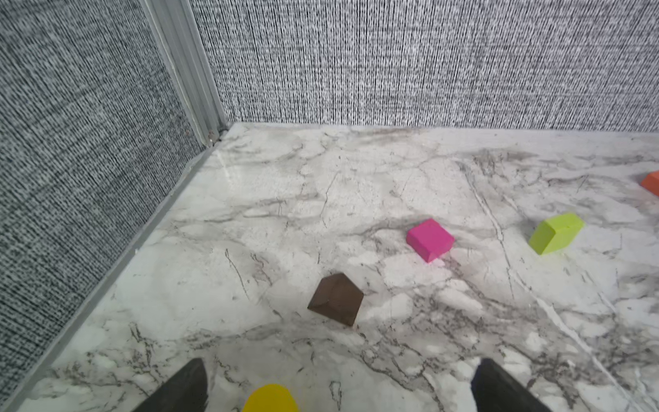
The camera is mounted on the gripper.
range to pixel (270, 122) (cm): 48.2
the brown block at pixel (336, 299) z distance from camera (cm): 20.5
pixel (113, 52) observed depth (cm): 33.2
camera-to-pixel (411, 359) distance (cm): 18.7
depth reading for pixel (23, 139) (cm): 25.1
